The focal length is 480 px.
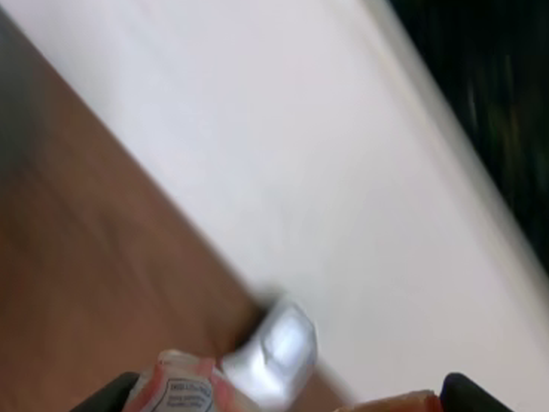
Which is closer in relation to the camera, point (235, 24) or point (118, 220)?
point (235, 24)

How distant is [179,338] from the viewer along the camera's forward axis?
0.631m

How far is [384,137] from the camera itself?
0.546 m

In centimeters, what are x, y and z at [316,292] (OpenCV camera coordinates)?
(6.2, 12.6, 70.3)

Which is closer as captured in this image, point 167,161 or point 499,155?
point 499,155

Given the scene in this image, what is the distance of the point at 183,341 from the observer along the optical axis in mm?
633

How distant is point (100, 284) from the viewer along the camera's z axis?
1.890 ft

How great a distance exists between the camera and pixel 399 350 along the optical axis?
2.329 ft

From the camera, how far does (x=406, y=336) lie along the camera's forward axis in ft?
2.266

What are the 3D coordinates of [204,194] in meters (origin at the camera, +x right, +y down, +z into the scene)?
(-0.096, -0.016, 0.675)

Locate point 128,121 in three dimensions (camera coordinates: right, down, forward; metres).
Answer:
(-0.193, -0.112, 0.651)

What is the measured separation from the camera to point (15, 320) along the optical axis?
491 millimetres

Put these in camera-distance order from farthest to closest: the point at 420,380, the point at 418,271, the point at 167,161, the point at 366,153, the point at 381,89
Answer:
1. the point at 420,380
2. the point at 167,161
3. the point at 418,271
4. the point at 366,153
5. the point at 381,89

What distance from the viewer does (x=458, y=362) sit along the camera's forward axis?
2.247 ft

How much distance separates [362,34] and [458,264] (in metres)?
0.303

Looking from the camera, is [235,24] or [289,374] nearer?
[235,24]

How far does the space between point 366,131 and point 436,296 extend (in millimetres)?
250

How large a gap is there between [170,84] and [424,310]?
44.7cm

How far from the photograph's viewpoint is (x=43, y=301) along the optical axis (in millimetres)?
519

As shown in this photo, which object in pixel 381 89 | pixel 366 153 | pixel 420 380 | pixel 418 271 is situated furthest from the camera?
pixel 420 380

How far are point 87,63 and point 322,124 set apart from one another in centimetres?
31.0

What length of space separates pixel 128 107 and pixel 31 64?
4.94 inches

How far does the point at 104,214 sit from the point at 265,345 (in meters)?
0.273
